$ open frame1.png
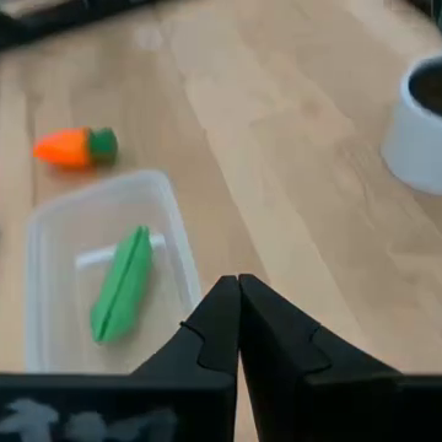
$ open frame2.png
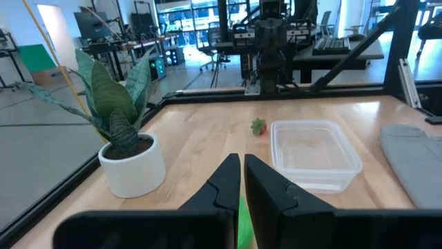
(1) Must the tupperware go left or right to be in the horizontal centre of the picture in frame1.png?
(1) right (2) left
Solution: (1) right
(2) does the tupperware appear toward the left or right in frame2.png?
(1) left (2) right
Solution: (2) right
